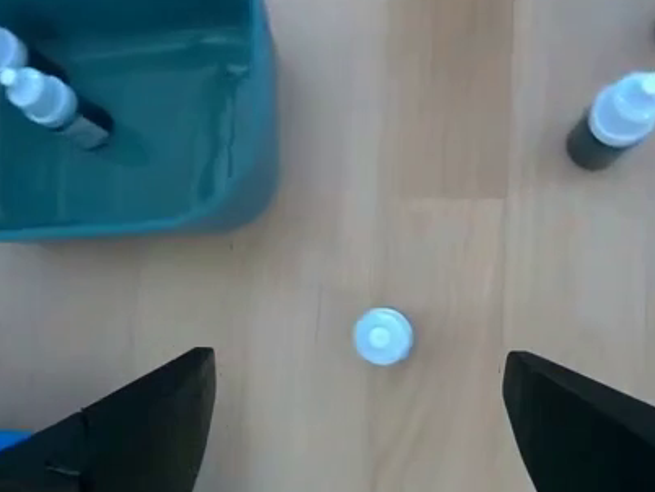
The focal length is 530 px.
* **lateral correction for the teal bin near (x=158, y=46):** left
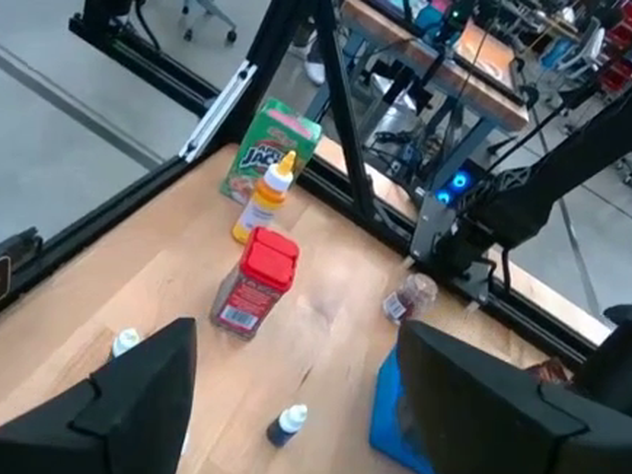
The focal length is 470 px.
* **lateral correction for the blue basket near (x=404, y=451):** right
